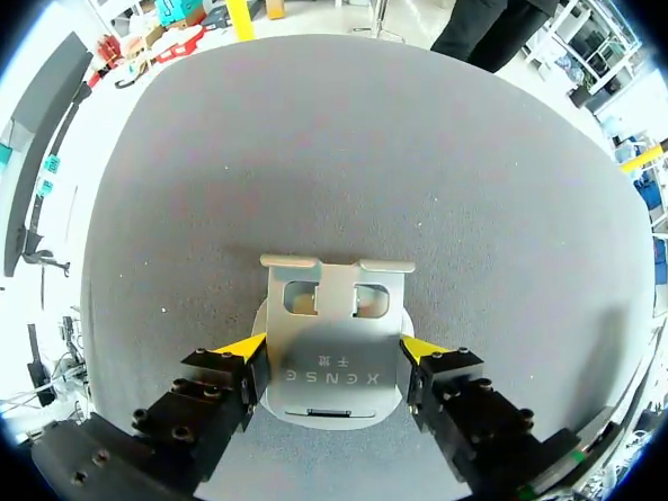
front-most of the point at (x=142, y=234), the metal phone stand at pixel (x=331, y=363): The metal phone stand at pixel (x=331, y=363)
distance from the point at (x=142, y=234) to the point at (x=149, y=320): 0.057 metres
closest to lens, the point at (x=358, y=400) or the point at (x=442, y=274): The point at (x=358, y=400)
